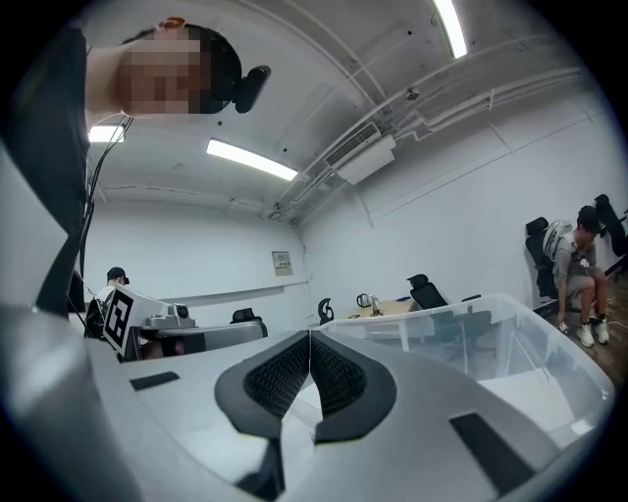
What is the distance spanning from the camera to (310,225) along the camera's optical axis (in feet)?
11.459

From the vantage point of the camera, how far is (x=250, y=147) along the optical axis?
182.8 centimetres

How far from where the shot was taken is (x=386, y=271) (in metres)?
2.271

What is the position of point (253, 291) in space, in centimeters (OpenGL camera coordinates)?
(-107.0, -66.6, -252.0)

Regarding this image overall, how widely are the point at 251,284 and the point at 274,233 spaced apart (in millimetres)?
1247

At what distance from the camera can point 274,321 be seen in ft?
8.503

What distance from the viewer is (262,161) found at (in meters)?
1.612

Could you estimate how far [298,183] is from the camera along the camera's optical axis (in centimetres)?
273.0

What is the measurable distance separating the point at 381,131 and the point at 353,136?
0.469 metres

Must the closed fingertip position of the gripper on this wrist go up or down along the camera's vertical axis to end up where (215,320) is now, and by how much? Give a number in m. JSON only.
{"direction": "down", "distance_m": 0.949}

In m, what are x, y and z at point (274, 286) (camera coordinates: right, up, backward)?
(-0.763, -0.629, -2.816)

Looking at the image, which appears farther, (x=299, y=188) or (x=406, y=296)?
(x=299, y=188)

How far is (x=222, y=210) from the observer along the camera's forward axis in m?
2.522

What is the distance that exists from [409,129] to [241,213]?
3.176m

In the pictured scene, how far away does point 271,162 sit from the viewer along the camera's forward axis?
166.4 centimetres

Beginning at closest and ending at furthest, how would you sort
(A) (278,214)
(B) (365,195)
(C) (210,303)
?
(C) (210,303) < (B) (365,195) < (A) (278,214)

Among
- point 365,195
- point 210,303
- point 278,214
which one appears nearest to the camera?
point 210,303

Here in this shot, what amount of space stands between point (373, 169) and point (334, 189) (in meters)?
0.929

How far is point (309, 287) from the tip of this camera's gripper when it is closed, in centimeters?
344.2

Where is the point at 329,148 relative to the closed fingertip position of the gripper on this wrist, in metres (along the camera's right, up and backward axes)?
(0.221, 1.478, -1.625)

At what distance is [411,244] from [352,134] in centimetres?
178.3

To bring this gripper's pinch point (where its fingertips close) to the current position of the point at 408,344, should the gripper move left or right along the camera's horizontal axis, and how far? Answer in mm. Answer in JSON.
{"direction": "right", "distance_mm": 317}

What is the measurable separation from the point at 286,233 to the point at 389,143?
270.1 centimetres

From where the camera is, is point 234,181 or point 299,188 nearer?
point 234,181

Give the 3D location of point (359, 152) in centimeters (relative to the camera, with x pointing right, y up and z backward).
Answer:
(66.8, 147.6, -183.7)

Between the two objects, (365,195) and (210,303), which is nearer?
(210,303)

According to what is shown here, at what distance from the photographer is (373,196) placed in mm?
2429
